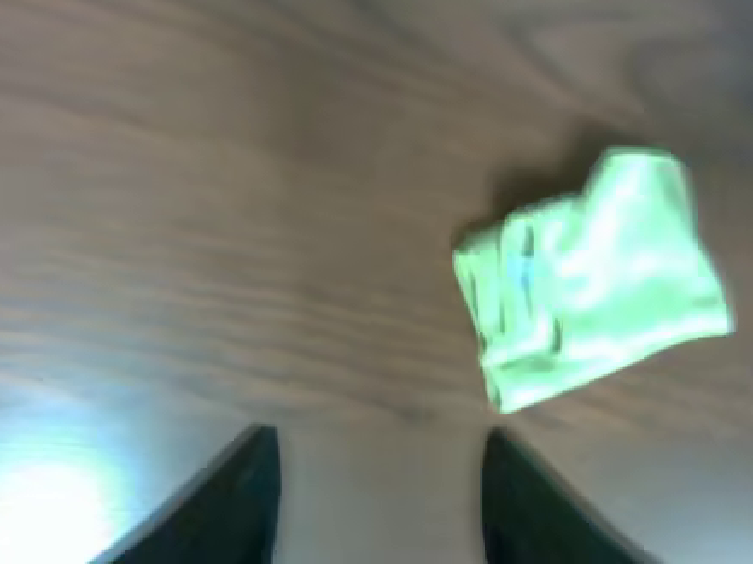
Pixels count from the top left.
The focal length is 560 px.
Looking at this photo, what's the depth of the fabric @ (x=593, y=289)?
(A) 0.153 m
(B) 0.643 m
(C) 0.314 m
(C)

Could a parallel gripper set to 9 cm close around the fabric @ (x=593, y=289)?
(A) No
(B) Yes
(A)

